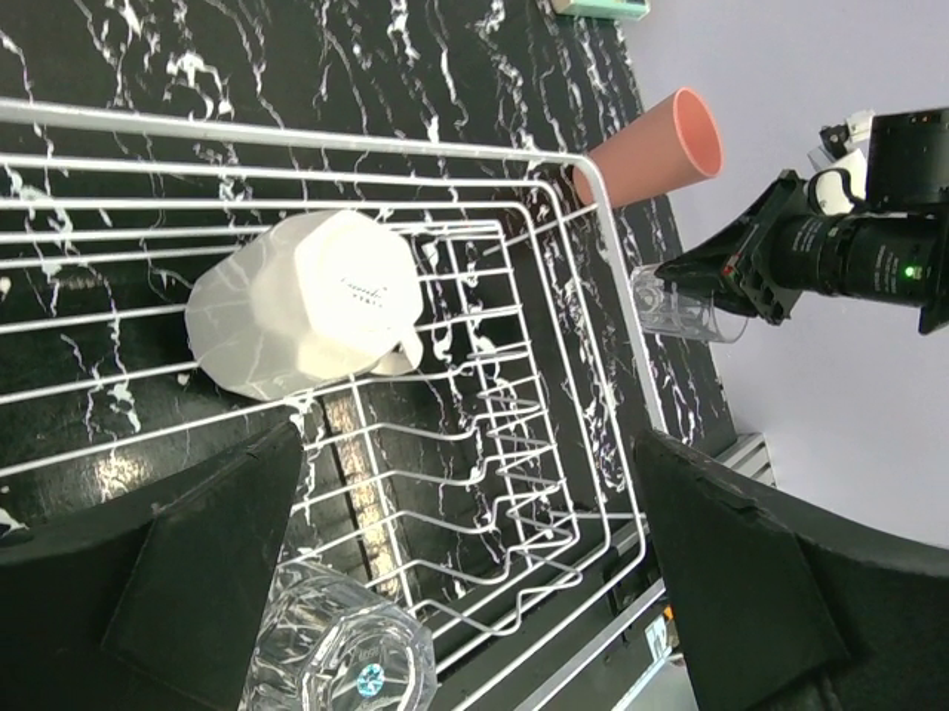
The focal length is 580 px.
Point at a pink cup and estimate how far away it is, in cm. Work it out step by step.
Position in the image: (670, 148)
Opposite edges: (642, 114), (673, 188)
Size in the image = √((673 - 642)² + (188 - 114)²) = 80 px
True size ≈ 7.4 cm
Distance from the camera = focal length × true size / size in the image = 580 × 7.4 / 80 = 53.6 cm
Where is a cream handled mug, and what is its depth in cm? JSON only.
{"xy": [315, 304], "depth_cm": 22.8}
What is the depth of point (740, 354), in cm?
80.4
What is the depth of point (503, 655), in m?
0.43
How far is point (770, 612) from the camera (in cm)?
8.2
